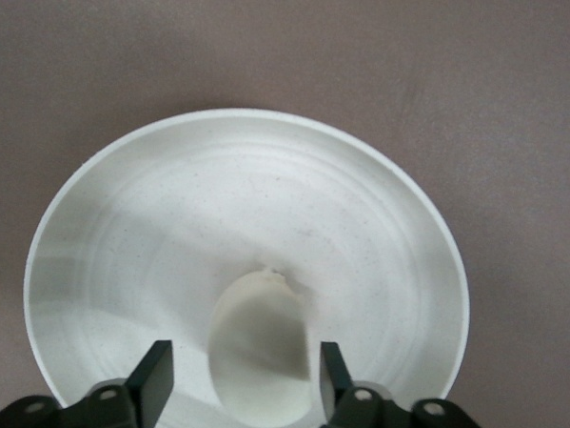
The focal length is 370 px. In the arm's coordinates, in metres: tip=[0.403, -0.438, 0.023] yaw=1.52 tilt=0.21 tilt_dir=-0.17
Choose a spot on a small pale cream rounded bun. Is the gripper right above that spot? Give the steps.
Small pale cream rounded bun: pixel (258, 348)
Spot straight below the gripper: (245, 372)
Error right in the picture: about 0.007 m
Error up in the picture: about 0.022 m
Picture right, in the arm's axes = (cos(yaw), sin(yaw)) = (cos(1.52), sin(1.52)) = (0.051, 0.999)
Picture up, in the arm's axes = (-sin(yaw), cos(yaw)) = (-0.999, 0.051)
Move = error right * picture right + error up * picture up = 0.007 * (0.051, 0.999) + 0.022 * (-0.999, 0.051) = (-0.022, 0.008) m
New position = tip + move = (0.403, -0.438) + (-0.022, 0.008) = (0.381, -0.430) m
Length of the move = sqrt((-0.022)^2 + 0.008^2) = 0.023 m
Lined up (within 0.02 m)? 0.023 >= 0.02, so no
